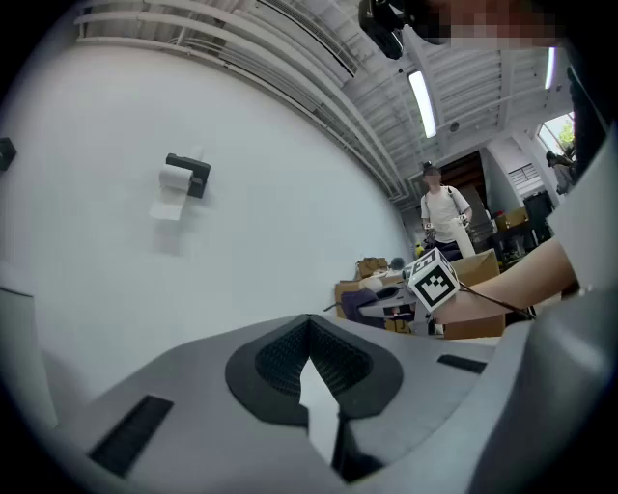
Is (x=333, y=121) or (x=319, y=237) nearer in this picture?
(x=319, y=237)

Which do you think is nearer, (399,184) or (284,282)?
(284,282)

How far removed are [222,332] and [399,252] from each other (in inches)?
96.14

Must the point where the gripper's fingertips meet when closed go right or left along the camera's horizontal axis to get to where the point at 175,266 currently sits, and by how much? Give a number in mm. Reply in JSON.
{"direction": "left", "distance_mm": 428}

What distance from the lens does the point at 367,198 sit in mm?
1693

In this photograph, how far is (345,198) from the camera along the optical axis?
1.251 m

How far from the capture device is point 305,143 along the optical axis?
3.546 feet

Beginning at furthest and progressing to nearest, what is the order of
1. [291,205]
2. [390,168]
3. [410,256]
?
[410,256]
[390,168]
[291,205]

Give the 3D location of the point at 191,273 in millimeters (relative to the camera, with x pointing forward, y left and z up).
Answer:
(393, 379, -91)

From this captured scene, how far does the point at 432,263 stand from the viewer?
181 millimetres

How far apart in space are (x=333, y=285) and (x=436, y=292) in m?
0.686

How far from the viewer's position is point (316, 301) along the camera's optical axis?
0.716 meters

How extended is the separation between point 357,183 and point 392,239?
1.010 metres

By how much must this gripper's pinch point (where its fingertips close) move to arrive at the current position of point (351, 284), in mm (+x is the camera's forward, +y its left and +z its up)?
(651, -220, -157)

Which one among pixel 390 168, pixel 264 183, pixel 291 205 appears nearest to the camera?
pixel 264 183

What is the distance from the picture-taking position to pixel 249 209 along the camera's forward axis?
0.599 meters

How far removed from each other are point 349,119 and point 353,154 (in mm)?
521

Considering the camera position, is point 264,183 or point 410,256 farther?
point 410,256

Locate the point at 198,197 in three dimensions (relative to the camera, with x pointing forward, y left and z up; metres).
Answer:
(0.459, 0.417, 0.183)

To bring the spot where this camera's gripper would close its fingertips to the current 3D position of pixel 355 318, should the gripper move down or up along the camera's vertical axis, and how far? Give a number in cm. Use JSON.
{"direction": "down", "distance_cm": 9.8}

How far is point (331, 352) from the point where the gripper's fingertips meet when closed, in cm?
3.5

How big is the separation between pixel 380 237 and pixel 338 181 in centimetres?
85.5

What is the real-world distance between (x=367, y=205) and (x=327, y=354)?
1746 mm

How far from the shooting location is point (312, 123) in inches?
52.49

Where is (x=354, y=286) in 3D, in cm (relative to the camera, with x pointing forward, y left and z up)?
(73.3, -24.1, -21.4)

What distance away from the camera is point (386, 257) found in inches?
63.24

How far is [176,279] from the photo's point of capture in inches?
13.99
